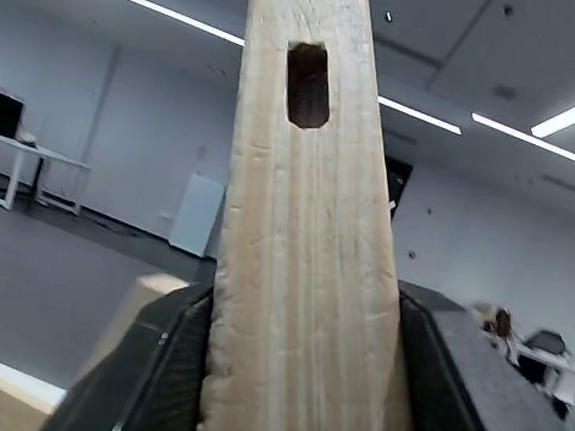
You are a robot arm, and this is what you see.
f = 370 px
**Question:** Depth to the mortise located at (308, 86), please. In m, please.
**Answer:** Roughly 0.113m

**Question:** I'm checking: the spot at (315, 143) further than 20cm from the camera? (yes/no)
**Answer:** No

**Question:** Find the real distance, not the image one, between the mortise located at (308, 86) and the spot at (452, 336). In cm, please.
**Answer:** Roughly 8.0cm

